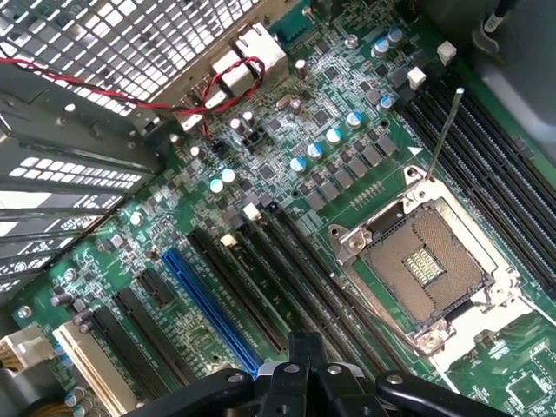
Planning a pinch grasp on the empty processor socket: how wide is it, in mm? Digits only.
49

